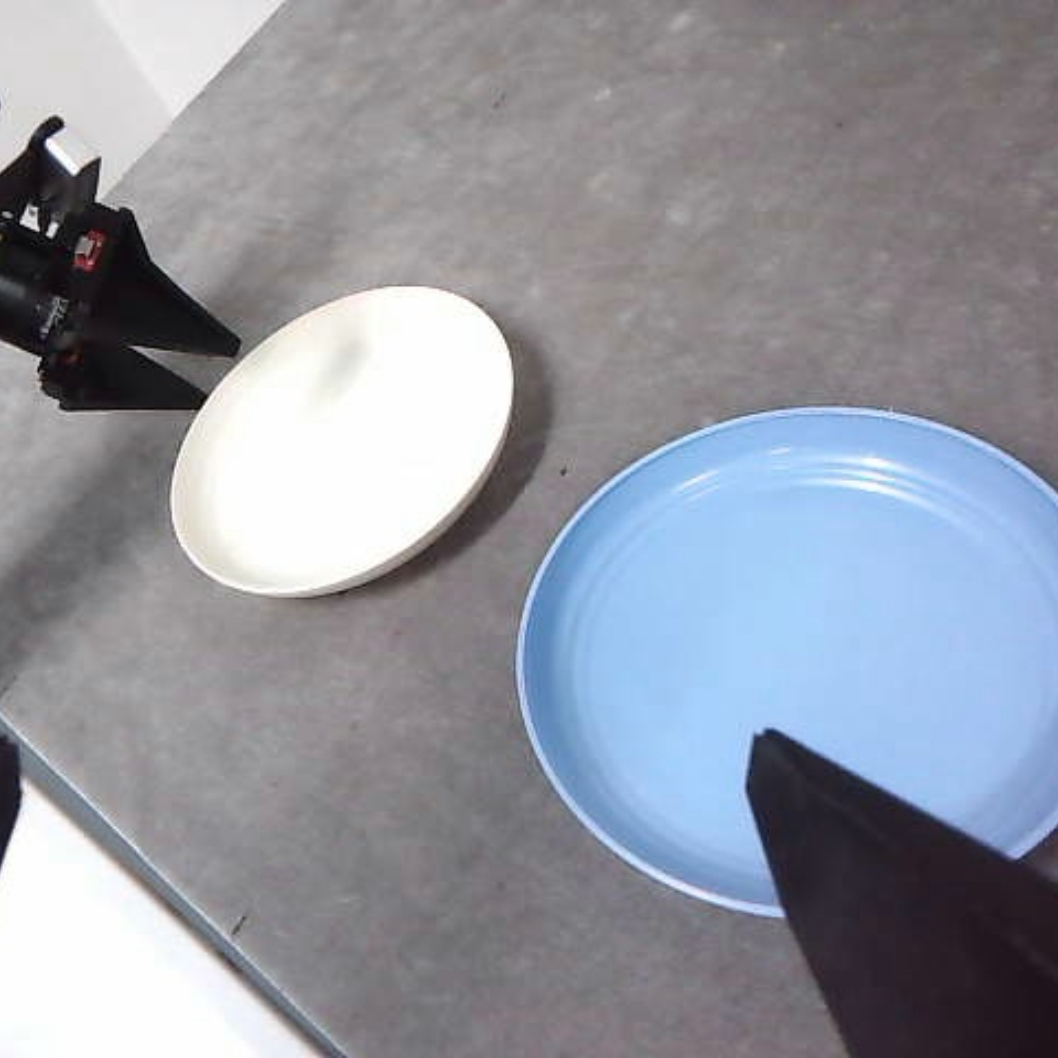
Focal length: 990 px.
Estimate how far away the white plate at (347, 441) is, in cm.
50.4
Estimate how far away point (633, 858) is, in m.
0.337
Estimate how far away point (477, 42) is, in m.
0.704
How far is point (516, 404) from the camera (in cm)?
50.4
